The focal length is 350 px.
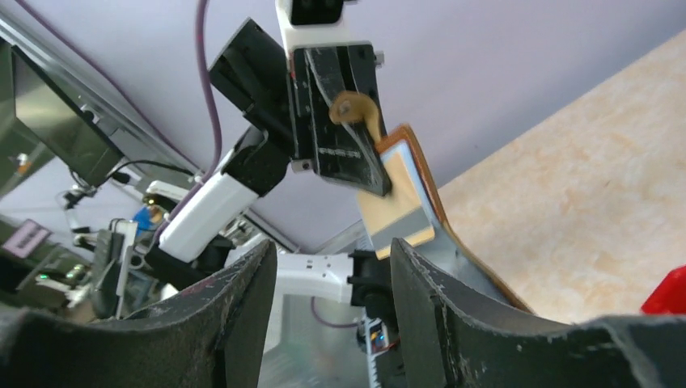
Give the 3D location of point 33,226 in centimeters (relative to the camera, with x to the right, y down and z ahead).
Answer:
(-274.5, 26.9, 306.3)

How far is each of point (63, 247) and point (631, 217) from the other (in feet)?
12.971

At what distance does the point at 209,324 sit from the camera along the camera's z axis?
7.0 cm

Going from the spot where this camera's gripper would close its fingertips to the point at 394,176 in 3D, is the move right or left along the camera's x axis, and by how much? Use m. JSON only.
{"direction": "right", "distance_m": 0.035}

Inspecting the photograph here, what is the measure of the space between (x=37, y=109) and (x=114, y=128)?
119mm

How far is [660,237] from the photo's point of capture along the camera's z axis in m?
0.424

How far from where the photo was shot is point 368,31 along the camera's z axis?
2.047 ft

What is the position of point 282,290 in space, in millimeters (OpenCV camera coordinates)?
(-94, 147, 545)

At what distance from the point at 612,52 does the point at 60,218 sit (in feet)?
13.301

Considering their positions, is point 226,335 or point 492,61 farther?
point 492,61

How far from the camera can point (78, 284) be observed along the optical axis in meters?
2.895

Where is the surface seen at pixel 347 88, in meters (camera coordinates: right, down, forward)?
(0.003, -0.079, 0.256)

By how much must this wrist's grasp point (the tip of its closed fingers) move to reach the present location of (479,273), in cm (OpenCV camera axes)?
(8.1, 2.3, 4.9)

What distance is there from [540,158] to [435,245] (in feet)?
1.727

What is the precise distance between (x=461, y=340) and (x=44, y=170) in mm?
4070

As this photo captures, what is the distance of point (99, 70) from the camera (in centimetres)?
65.4

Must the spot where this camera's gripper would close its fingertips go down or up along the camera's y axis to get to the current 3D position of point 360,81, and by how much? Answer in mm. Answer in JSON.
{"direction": "up", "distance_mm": 105}

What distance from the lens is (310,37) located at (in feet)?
0.874

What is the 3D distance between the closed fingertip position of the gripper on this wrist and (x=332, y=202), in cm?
69.5

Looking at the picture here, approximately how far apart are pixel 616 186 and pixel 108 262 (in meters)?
0.845

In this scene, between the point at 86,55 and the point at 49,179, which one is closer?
the point at 86,55

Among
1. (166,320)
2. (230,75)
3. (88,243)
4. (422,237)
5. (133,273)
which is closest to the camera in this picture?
(166,320)

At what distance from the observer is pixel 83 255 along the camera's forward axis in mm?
3106

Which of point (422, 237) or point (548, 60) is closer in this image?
point (422, 237)

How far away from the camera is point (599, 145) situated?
1.842ft

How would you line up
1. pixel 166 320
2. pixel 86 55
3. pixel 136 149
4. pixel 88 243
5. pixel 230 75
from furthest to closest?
pixel 88 243 > pixel 136 149 > pixel 86 55 > pixel 230 75 > pixel 166 320

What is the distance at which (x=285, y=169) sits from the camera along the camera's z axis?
388 mm
